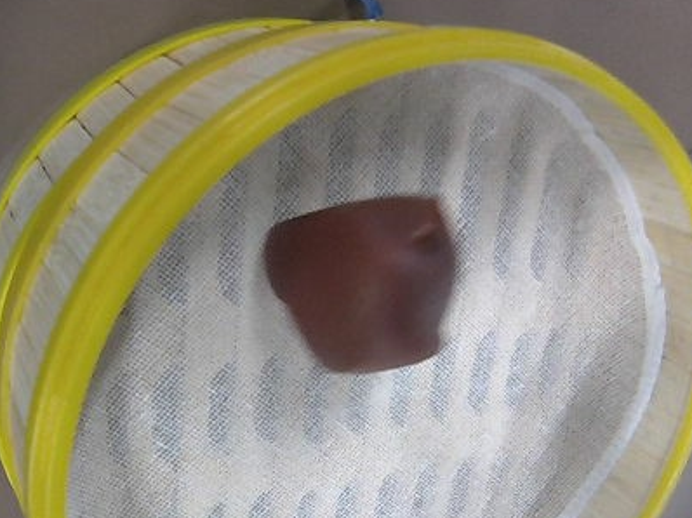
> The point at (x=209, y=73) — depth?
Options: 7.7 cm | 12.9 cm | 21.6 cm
21.6 cm
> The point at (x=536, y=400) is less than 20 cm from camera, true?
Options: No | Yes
No
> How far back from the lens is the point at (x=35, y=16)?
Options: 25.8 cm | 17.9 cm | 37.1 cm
25.8 cm
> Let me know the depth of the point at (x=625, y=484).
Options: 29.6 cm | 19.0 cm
29.6 cm
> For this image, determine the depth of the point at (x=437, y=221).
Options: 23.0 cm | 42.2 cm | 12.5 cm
23.0 cm
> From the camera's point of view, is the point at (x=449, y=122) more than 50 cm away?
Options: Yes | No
No
